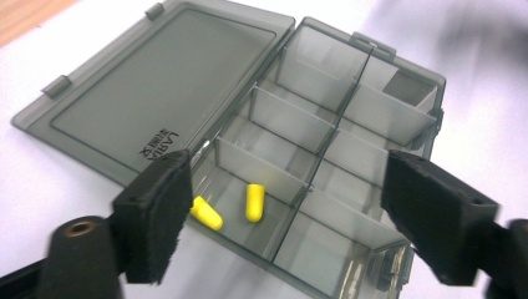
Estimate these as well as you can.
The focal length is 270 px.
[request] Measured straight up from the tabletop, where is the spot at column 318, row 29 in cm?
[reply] 3.8 cm
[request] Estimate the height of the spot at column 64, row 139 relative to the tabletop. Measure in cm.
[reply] 0.0 cm
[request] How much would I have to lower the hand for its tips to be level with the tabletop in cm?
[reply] 8.8 cm
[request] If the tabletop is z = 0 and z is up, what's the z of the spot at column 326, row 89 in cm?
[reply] 2.3 cm
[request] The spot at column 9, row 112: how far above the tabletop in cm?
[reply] 0.0 cm
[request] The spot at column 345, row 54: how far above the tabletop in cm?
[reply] 2.7 cm
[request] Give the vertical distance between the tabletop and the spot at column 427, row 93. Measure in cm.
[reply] 2.6 cm
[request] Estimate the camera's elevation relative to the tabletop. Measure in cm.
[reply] 19.0 cm
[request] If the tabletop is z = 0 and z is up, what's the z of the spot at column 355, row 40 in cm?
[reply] 3.7 cm
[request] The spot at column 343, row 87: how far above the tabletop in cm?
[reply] 3.2 cm
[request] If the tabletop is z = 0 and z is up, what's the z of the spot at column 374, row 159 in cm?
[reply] 3.1 cm
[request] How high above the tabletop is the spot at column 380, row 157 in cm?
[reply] 3.6 cm
